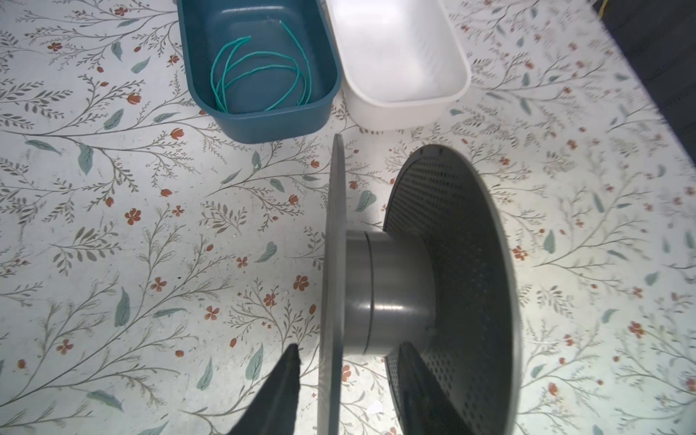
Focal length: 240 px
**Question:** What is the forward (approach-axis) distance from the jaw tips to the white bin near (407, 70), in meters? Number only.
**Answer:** 0.374

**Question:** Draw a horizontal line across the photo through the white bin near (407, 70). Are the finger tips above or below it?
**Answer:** below

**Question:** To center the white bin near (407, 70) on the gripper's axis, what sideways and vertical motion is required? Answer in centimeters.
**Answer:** 9.7 to the right, 11.0 up

